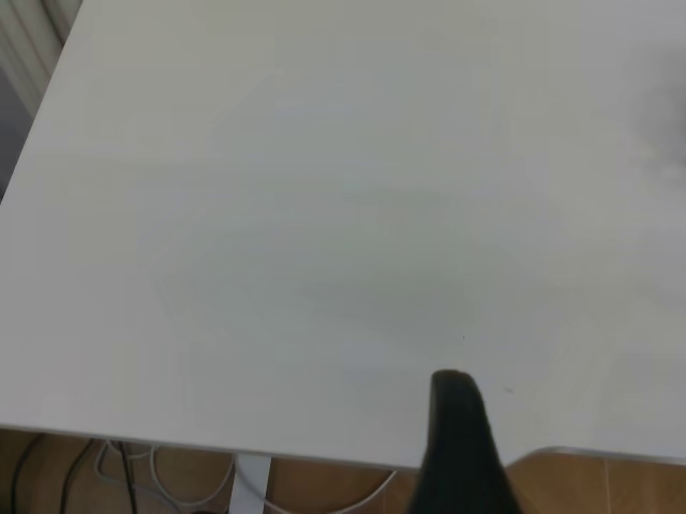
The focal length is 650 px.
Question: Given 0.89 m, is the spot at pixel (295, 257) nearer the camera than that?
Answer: Yes.

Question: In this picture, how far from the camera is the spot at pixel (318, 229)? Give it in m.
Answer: 0.536

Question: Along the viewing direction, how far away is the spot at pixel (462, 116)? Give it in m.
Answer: 0.585

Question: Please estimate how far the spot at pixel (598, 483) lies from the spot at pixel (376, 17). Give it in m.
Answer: 0.874

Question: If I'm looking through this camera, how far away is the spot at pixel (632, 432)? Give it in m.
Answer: 0.463

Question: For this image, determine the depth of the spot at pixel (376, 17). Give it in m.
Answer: 0.637

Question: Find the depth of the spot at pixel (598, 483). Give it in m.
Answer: 1.123

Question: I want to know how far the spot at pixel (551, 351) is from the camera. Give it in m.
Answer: 0.489

